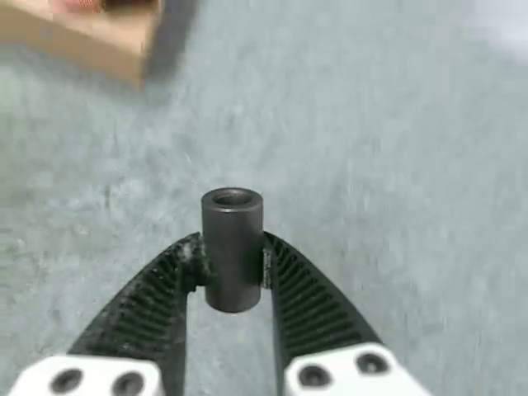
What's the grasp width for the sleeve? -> 0.7 inches
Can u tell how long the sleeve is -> 1.5 inches
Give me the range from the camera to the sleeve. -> 4.2 inches
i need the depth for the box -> 8.9 inches
